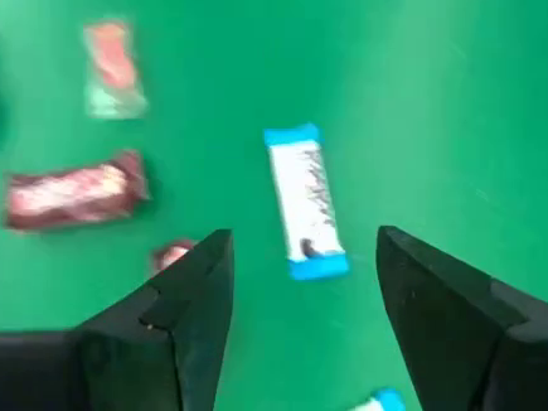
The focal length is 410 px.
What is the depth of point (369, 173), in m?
0.263
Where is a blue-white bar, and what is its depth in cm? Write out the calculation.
Location: (305, 203)
Endpoints: (293, 129), (320, 278)
Size in pixels = √((320 − 293)² + (278 − 129)²) = 151 px
True size ≈ 9.7 cm
Distance = focal length × true size ÷ size in pixels = 410 × 9.7 ÷ 151 = 26.3 cm
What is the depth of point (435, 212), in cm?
25.6
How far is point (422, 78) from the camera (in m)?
0.270
